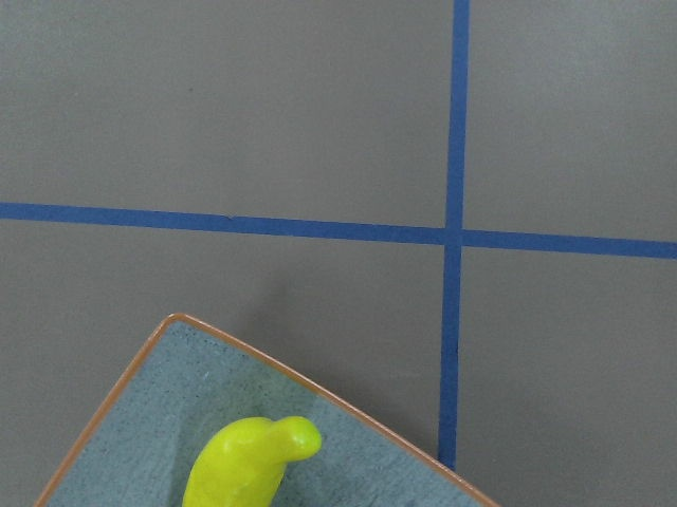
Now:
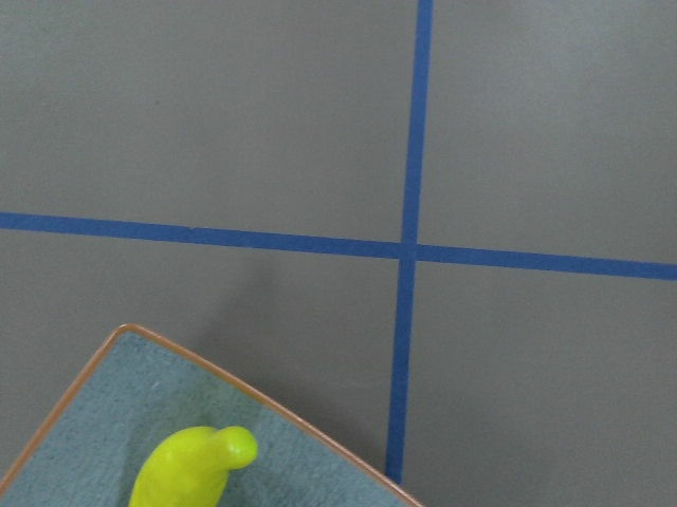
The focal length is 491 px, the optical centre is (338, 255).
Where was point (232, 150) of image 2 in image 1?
[270, 136]
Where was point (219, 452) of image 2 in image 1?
[281, 443]
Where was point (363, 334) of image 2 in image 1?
[410, 322]
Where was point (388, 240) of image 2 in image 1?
[432, 225]
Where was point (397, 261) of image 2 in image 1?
[442, 247]
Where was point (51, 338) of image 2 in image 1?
[91, 332]
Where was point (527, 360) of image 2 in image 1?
[580, 346]
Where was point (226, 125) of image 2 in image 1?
[263, 110]
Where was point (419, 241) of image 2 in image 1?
[464, 226]
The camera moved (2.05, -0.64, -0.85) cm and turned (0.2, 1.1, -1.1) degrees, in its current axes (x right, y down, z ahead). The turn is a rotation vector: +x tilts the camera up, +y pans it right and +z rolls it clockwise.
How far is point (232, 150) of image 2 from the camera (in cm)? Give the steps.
In image 1: (270, 136)
Lens distortion: small
With the camera's turn undone = (270, 136) rotated by (-0.2, -1.1, 1.1) degrees = (263, 136)
Disparity in x = 263 − 232 = 31 px
Pixels from centre = 263 − 338 = -75 px
Depth = (focal length × move right − pixels from centre × move ahead) ÷ disparity = (491 × 2.05 − (-75) × (-0.85)) ÷ 31 = (1006.55 − 63.75) ÷ 31 = 942.8 ÷ 31 = 30.4 cm
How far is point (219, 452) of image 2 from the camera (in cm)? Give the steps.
In image 1: (281, 443)
Lens distortion: small
With the camera's turn undone = (281, 443) rotated by (-0.2, -1.1, 1.1) degrees = (268, 444)
Disparity in x = 268 − 219 = 49 px
Pixels from centre = 268 − 338 = -70 px
Depth = (focal length × move right − pixels from centre × move ahead) ÷ disparity = (491 × 2.05 − (-70) × (-0.85)) ÷ 49 = (1006.55 − 59.5) ÷ 49 = 947.05 ÷ 49 = 19.3 cm
